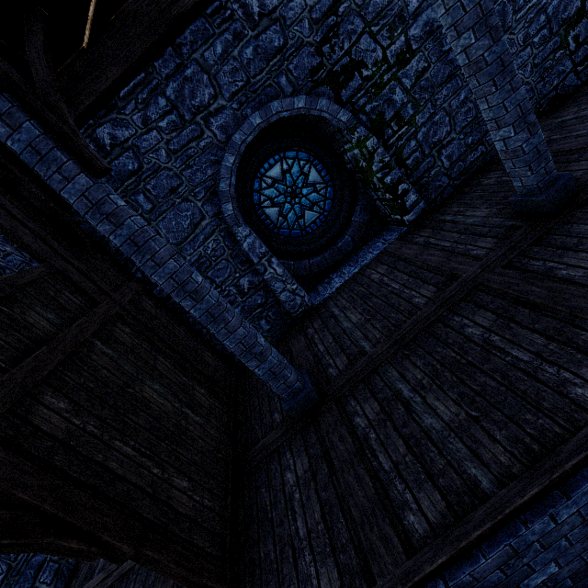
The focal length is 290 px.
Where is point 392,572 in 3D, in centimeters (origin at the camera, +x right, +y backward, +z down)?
(81, -241, 228)

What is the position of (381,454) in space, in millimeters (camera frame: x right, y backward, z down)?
(972, -3256, 1775)

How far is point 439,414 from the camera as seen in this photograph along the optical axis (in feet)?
10.4

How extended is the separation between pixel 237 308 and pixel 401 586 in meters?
5.29

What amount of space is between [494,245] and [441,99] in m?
3.71

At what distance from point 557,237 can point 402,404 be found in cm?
300

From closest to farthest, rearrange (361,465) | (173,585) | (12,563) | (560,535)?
(560,535) < (361,465) < (173,585) < (12,563)

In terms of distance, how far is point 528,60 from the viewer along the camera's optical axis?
6223 millimetres

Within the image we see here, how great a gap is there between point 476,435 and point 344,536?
5.29 feet

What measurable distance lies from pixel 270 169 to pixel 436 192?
3.90 metres

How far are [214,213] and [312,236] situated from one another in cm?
266

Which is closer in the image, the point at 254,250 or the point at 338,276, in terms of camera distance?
the point at 254,250

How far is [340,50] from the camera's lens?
18.3 ft

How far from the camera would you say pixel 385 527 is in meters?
2.68

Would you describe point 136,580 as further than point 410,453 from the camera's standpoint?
Yes

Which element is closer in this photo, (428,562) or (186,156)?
(428,562)

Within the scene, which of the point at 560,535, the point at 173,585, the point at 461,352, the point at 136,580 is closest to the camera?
the point at 560,535

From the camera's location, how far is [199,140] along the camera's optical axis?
5.61 meters

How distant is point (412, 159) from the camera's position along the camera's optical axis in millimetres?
6418

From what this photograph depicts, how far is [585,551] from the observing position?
7.99 ft

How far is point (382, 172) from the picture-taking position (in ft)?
20.1

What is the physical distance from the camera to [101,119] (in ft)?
17.2

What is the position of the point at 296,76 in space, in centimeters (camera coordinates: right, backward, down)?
(4, -557, -412)
